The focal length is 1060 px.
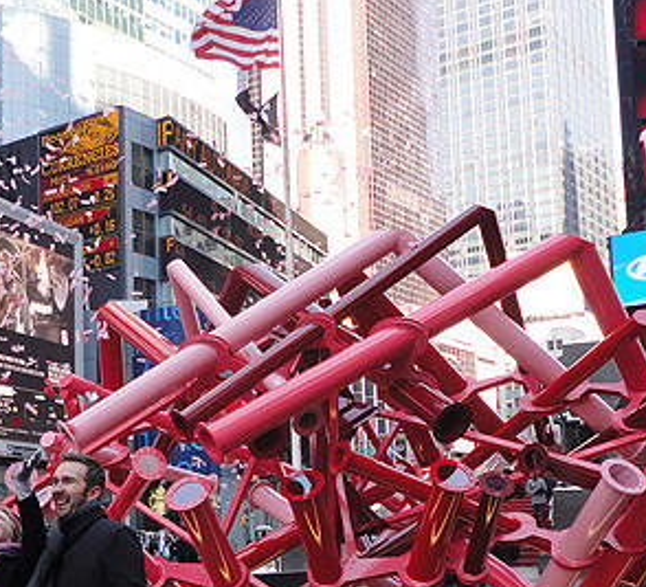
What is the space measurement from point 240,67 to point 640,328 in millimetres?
19328

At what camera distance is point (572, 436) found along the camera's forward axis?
115ft

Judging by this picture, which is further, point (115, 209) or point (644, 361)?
point (115, 209)

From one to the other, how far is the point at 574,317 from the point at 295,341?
3137 inches

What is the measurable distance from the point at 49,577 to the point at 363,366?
66.9 inches

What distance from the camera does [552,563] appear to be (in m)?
6.05

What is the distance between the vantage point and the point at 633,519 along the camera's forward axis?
632cm

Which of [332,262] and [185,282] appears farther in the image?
[185,282]

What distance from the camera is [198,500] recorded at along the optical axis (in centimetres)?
505

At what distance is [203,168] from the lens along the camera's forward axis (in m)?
70.4

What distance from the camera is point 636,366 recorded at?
680 cm

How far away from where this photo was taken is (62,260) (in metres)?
49.9

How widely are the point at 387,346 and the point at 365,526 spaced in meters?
2.99

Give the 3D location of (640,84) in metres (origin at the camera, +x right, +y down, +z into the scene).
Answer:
(13.47, -8.80, 48.80)

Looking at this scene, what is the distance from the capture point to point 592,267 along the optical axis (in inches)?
256

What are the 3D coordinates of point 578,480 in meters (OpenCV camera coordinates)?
(1.69, 1.25, 7.21)

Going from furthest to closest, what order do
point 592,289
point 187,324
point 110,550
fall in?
point 187,324, point 592,289, point 110,550

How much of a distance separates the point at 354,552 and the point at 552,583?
116 centimetres

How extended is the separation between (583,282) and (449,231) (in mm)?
953

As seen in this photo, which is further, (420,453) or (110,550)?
(420,453)

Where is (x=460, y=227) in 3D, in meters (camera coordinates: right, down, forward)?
(0.78, -0.37, 6.31)

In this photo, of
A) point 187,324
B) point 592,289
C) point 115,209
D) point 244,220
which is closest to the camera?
point 592,289

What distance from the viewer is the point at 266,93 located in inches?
1253
